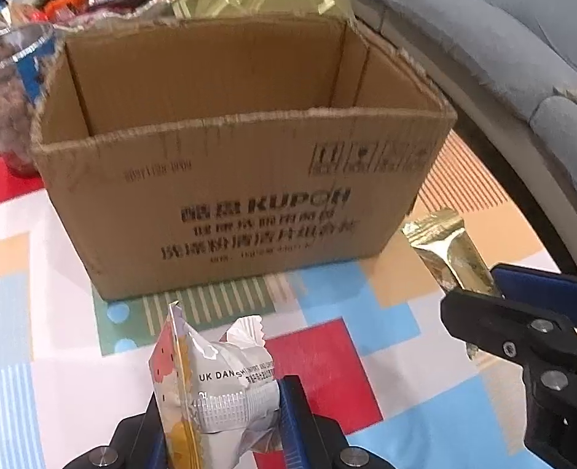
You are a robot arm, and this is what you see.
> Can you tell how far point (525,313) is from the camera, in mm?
99 mm
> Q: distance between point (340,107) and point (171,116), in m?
0.150 m
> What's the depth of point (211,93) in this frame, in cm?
30.1 cm
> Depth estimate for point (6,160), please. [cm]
30.2 cm
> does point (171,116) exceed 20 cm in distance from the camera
Yes
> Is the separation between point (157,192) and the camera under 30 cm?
Yes
